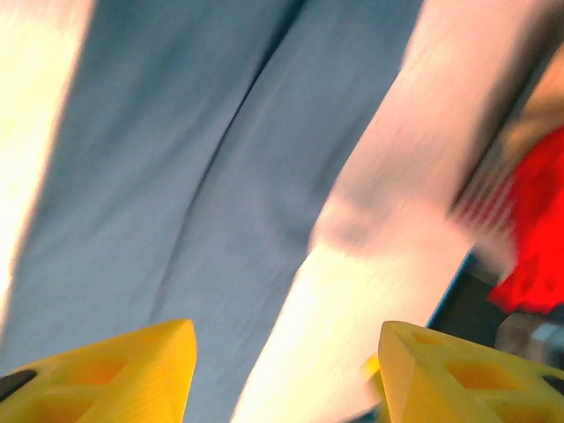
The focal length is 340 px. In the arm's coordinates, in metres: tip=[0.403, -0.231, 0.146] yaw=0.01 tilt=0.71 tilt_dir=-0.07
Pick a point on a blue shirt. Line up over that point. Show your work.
Blue shirt: pixel (176, 176)
Spot straight below the gripper: (124, 180)
Error right in the picture ≈ 0.028 m
Error up in the picture ≈ -0.006 m
Picture right, in the arm's axes = (cos(yaw), sin(yaw)) = (cos(0.01), sin(0.01)) = (1.000, 0.010)
Picture up, in the arm's axes = (-sin(yaw), cos(yaw)) = (-0.010, 1.000)
Move = error right · picture right + error up · picture up = 0.028 · (1.000, 0.010) + (-0.006) · (-0.010, 1.000) = (0.028, -0.006) m
Goal = tip + move = (0.403, -0.231) + (0.028, -0.006) = (0.431, -0.237) m
Distance to move = √(0.028² + (-0.006)²) = 0.029 m
Lined up before moving (within 0.02 m)? 0.029 ≥ 0.02, so no
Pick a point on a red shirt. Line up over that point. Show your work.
Red shirt: pixel (538, 229)
Spot straight below the gripper: (124, 180)
Error right in the picture ≈ 0.374 m
Error up in the picture ≈ -0.132 m
Picture right, in the arm's axes = (cos(yaw), sin(yaw)) = (cos(0.01), sin(0.01)) = (1.000, 0.010)
Picture up, in the arm's axes = (-sin(yaw), cos(yaw)) = (-0.010, 1.000)
Move = error right · picture right + error up · picture up = 0.374 · (1.000, 0.010) + (-0.132) · (-0.010, 1.000) = (0.375, -0.128) m
Goal = tip + move = (0.403, -0.231) + (0.375, -0.128) = (0.778, -0.359) m
Distance to move = √(0.375² + (-0.128)²) = 0.396 m
Lined up before moving (within 0.02 m)? 0.396 ≥ 0.02, so no
